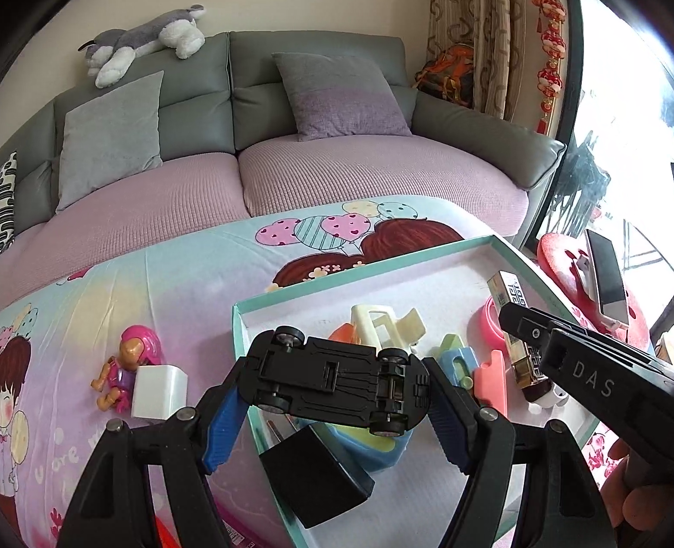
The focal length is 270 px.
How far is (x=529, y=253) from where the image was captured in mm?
1128

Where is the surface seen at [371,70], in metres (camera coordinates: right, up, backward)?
(0.130, 0.759, -0.766)

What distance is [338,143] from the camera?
66.3 cm

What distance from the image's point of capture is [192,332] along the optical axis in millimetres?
208

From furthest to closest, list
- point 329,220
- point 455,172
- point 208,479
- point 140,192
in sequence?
point 455,172 → point 140,192 → point 329,220 → point 208,479

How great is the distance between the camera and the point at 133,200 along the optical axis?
1.415 ft

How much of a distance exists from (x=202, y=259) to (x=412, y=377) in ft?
0.893

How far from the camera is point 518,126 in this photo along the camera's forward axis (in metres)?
0.671

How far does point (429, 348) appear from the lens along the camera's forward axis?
0.201 meters

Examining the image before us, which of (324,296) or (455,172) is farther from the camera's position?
(455,172)

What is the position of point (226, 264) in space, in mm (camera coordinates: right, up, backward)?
(-123, 12, -276)

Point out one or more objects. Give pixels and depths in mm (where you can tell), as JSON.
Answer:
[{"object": "teal-rimmed box", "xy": [361, 272], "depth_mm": 231}, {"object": "black cube", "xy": [313, 474], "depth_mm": 103}, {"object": "grey sofa", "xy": [292, 125]}, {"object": "black toy car", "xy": [335, 379], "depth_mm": 91}, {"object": "cartoon-print cloth", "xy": [162, 289], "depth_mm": 244}, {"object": "white cube", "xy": [158, 392], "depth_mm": 141}]

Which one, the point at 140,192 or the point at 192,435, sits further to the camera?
the point at 140,192

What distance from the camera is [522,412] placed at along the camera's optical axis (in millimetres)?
152

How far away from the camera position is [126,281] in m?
0.250

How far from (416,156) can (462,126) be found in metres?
0.422

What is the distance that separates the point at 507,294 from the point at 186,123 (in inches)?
37.56

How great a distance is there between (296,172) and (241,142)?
0.468 m
